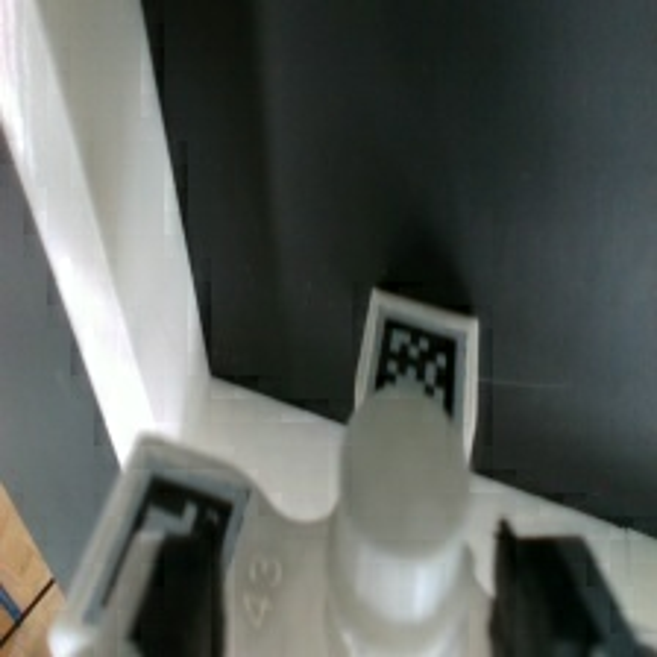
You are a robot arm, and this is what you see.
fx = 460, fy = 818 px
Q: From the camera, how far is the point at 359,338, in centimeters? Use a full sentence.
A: Seen from the camera, the point at 359,338 lies at a depth of 15.0cm.
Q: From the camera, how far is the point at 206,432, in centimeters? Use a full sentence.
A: Seen from the camera, the point at 206,432 lies at a depth of 17.1cm.
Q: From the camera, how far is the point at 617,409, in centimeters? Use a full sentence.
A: Seen from the camera, the point at 617,409 lies at a depth of 13.2cm.
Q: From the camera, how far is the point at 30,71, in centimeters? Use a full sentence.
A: Seen from the camera, the point at 30,71 lies at a depth of 9.7cm.
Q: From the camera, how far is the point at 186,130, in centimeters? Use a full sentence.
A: Seen from the camera, the point at 186,130 lies at a depth of 13.4cm.
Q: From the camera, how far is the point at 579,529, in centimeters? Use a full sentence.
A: Seen from the camera, the point at 579,529 lies at a depth of 15.4cm.
